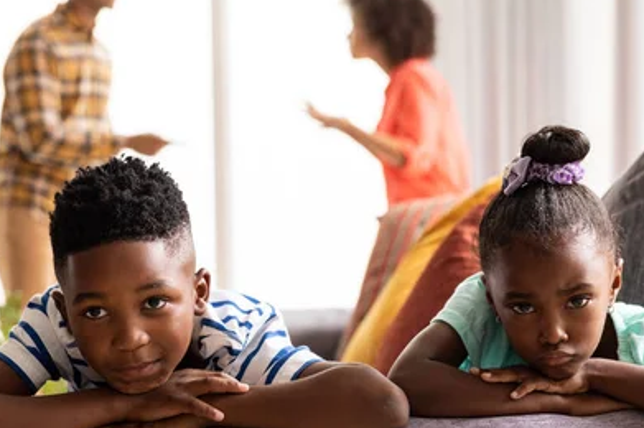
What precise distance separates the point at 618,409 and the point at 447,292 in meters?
0.55

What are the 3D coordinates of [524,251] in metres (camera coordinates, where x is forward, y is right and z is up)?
(1.48, 0.25, -0.05)

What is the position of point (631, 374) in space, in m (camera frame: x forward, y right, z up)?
(1.43, 0.37, -0.19)

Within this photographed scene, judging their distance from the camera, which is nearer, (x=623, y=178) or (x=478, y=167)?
(x=623, y=178)

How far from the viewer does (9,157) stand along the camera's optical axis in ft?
12.4

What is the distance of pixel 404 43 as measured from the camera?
153 inches

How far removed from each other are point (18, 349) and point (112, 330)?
186 mm

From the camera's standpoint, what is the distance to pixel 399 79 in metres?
3.84

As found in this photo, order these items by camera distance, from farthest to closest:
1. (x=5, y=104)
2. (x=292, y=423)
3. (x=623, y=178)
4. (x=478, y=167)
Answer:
(x=478, y=167), (x=5, y=104), (x=623, y=178), (x=292, y=423)

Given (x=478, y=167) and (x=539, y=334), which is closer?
(x=539, y=334)

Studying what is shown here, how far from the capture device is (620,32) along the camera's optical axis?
375 centimetres

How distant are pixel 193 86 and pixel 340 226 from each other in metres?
0.77

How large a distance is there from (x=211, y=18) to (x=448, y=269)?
2708 millimetres

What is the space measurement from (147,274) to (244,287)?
10.2ft

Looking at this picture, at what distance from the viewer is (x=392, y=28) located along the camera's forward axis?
12.8ft

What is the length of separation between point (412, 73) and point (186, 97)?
3.62ft

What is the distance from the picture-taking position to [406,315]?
78.9 inches

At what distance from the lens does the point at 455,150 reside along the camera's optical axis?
3890 millimetres

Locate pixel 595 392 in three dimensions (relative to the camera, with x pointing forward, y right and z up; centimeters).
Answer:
(145, 33, -22)

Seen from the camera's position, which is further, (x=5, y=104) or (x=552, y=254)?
(x=5, y=104)

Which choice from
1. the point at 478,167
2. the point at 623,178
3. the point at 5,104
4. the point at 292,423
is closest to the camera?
the point at 292,423

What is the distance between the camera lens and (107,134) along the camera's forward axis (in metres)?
3.83

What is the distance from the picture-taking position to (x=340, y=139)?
454 cm
